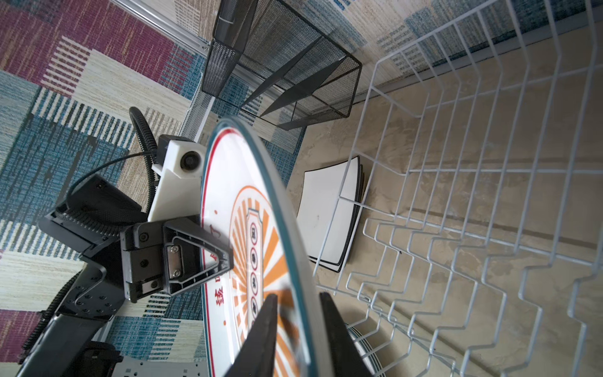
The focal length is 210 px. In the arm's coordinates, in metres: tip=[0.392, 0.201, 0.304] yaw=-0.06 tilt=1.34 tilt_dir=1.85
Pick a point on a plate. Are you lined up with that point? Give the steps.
Plate: at (246, 206)
Spot straight below the gripper: (296, 307)
Error right in the picture ~ -0.028 m
Error up in the picture ~ 0.058 m
Picture right, in the arm's axes = (cos(yaw), sin(yaw)) = (cos(-0.06), sin(-0.06)) = (0.998, -0.060)
Picture up, in the arm's axes = (-sin(yaw), cos(yaw)) = (0.060, 0.998)
Move = error right * picture right + error up * picture up = -0.028 * (0.998, -0.060) + 0.058 * (0.060, 0.998) = (-0.024, 0.060) m
Goal = tip + move = (0.392, 0.201) + (-0.024, 0.060) = (0.368, 0.261) m
Length of the move = sqrt((-0.024)**2 + 0.060**2) = 0.065 m
Lined up (within 0.02 m)? 0.065 >= 0.02, so no
